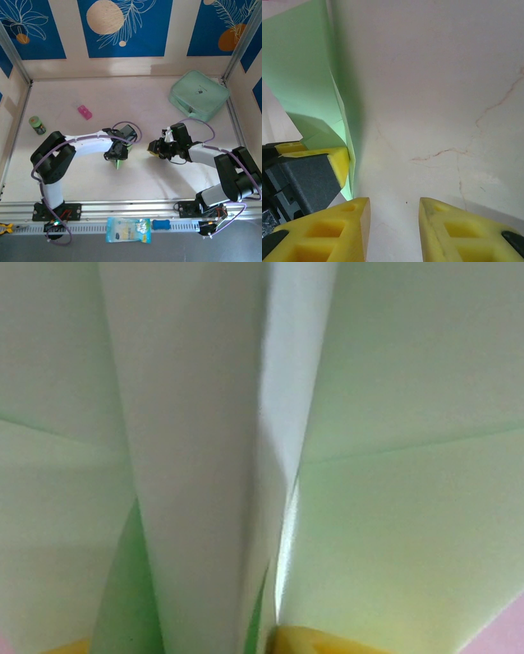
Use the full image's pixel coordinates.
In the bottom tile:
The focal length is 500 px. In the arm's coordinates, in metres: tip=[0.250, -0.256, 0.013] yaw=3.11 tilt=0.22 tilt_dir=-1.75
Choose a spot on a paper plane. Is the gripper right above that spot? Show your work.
Paper plane: pixel (199, 414)
Spot straight below the gripper: (208, 651)
Offset right in the picture ≈ 0.000 m
Offset up in the picture ≈ 0.044 m
Picture right, in the arm's axes = (cos(yaw), sin(yaw)) = (cos(3.11), sin(3.11)) = (-1.000, 0.032)
Picture up, in the arm's axes = (-sin(yaw), cos(yaw)) = (-0.032, -1.000)
Move = offset right × picture right + offset up × picture up = 0.000 × (-1.000, 0.032) + 0.044 × (-0.032, -1.000) = (-0.001, -0.044) m
New position = tip + move = (0.250, -0.256) + (-0.001, -0.044) = (0.249, -0.300) m
Length of the move = √((-0.001)² + (-0.044)²) = 0.044 m
Lined up (within 0.02 m)? 0.044 ≥ 0.02, so no
